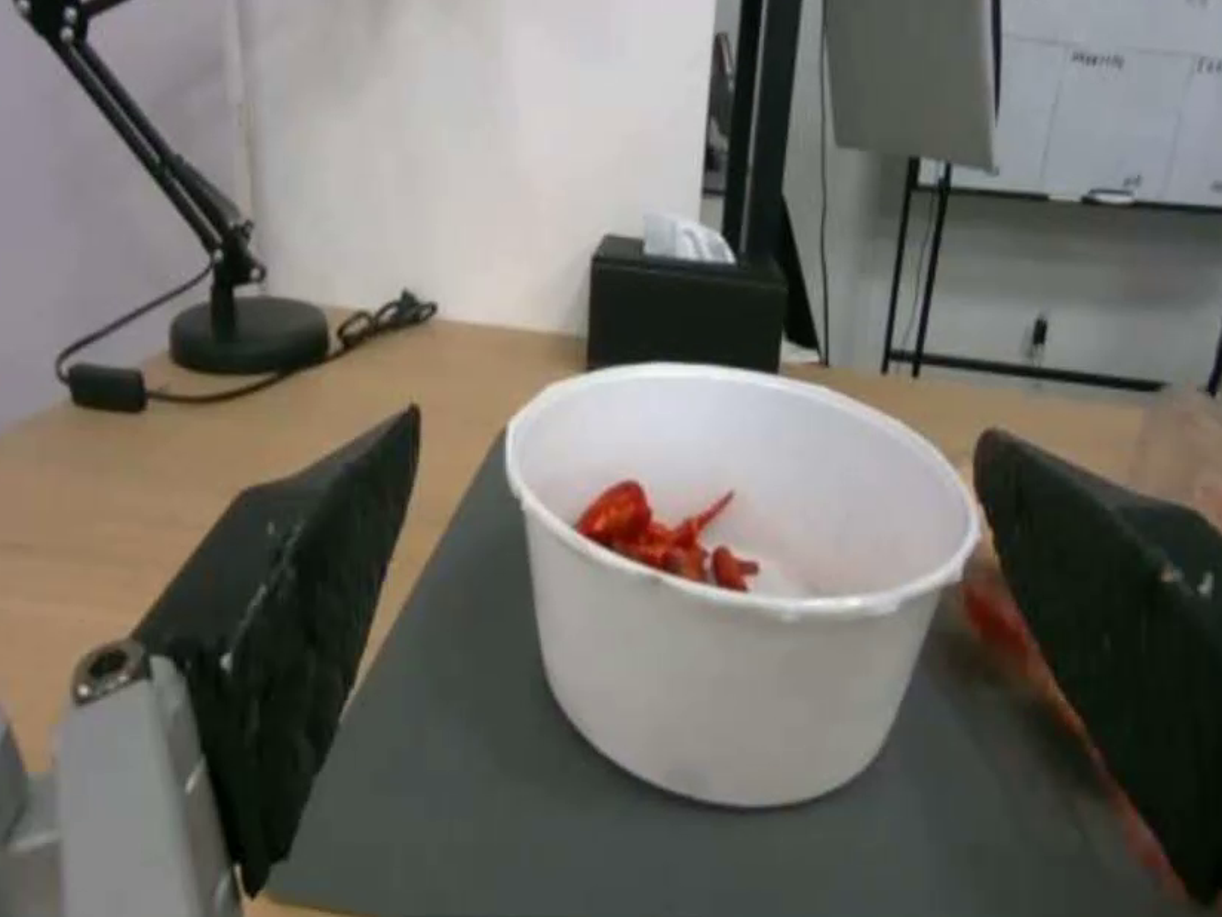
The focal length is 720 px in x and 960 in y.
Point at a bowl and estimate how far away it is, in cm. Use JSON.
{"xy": [755, 698], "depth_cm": 27.4}
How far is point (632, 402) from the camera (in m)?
0.440
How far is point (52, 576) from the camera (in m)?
0.394
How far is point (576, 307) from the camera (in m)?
0.848
